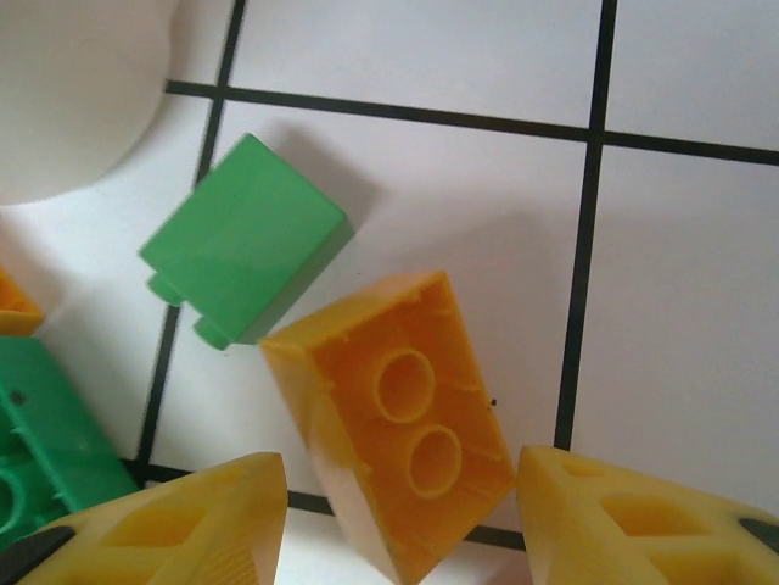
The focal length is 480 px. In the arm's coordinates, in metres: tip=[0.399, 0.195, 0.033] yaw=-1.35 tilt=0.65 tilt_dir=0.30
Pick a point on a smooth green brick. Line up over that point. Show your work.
Smooth green brick: at (256, 232)
Spot straight below the gripper: (399, 475)
Offset right in the image ≈ -0.031 m
Offset up in the image ≈ 0.052 m
Image right, in the arm's axes = (cos(yaw), sin(yaw)) = (cos(-1.35), sin(-1.35)) = (0.219, -0.976)
Image up, in the arm's axes = (-sin(yaw), cos(yaw)) = (0.976, 0.219)
Move = offset right * image right + offset up * image up = -0.031 * (0.219, -0.976) + 0.052 * (0.976, 0.219) = (0.044, 0.042) m
Goal = tip + move = (0.399, 0.195) + (0.044, 0.042) = (0.443, 0.237) m
Length of the move = sqrt(0.044^2 + 0.042^2) = 0.061 m
Lined up already (within 0.02 m)? 0.061 >= 0.02, so no
